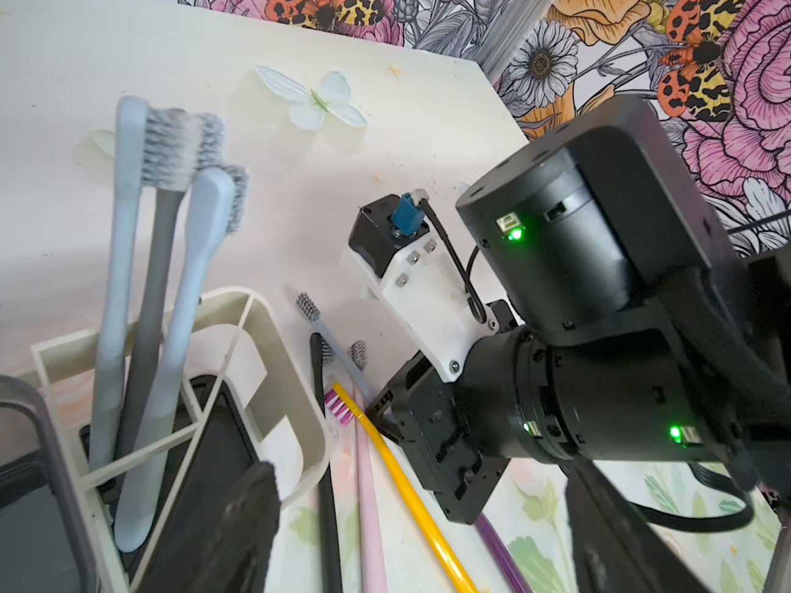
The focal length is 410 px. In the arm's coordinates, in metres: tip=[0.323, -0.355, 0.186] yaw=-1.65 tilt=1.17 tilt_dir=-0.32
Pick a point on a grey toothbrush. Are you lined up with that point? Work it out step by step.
Grey toothbrush: at (193, 126)
Where the gripper would land if lowered straight down: (262, 540)
Error right in the picture ≈ -0.070 m
Error up in the picture ≈ 0.067 m
Picture right, in the arm's axes = (cos(yaw), sin(yaw)) = (cos(-1.65), sin(-1.65)) = (-0.079, -0.997)
Picture up, in the arm's axes = (-sin(yaw), cos(yaw)) = (0.997, -0.079)
Move = error right × picture right + error up × picture up = -0.070 × (-0.079, -0.997) + 0.067 × (0.997, -0.079) = (0.072, 0.064) m
Target = tip + move = (0.323, -0.355) + (0.072, 0.064) = (0.395, -0.291) m
Distance to move = √(0.072² + 0.064²) = 0.096 m
Lined up (within 0.02 m)? 0.096 ≥ 0.02, so no
